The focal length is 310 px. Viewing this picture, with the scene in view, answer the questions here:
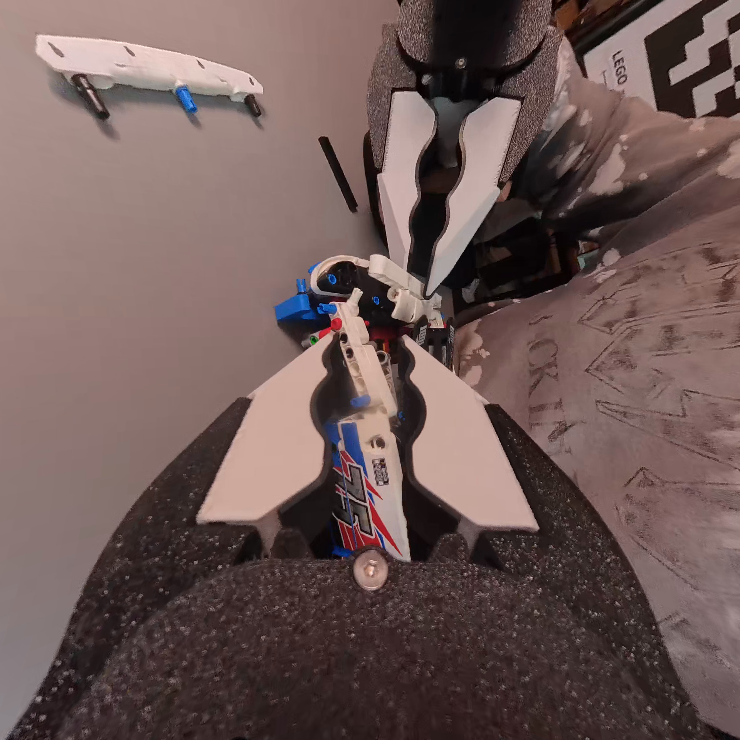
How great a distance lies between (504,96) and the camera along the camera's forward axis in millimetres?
154

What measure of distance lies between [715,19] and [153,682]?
777 millimetres

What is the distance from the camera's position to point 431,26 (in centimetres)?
15.3

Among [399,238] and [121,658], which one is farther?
[399,238]

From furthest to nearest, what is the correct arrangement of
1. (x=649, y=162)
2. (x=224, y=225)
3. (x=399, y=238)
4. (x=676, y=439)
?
(x=649, y=162)
(x=676, y=439)
(x=399, y=238)
(x=224, y=225)

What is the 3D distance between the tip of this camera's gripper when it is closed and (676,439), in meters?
0.207

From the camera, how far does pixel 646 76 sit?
453 mm

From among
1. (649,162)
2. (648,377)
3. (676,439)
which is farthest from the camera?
(649,162)

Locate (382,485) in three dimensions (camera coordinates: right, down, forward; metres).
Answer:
(0.006, 0.051, 0.138)

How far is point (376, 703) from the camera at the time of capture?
39 millimetres

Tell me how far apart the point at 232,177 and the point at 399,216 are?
3.44 inches

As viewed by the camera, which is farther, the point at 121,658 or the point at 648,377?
the point at 648,377

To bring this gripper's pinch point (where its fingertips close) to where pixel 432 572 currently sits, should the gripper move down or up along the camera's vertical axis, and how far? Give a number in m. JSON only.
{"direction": "down", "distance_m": 0.048}

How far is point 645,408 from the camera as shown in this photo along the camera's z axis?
213mm

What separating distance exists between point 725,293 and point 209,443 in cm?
31.6

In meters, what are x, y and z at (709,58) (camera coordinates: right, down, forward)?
(0.456, -0.418, 0.417)

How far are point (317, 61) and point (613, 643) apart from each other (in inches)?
12.85

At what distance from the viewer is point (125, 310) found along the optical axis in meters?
0.114

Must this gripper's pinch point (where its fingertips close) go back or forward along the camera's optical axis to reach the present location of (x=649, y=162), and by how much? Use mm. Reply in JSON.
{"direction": "forward", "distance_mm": 135}

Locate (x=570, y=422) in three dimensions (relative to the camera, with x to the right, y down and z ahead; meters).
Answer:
(0.156, 0.041, 0.241)

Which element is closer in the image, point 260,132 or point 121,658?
point 121,658

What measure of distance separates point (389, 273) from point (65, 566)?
156 millimetres

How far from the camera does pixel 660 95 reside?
1.484 ft

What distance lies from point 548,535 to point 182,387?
13.0 cm

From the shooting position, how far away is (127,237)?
0.118 meters

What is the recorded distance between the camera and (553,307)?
0.304 metres

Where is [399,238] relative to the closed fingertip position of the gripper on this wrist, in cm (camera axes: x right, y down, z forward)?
(1.6, -5.8, 1.8)
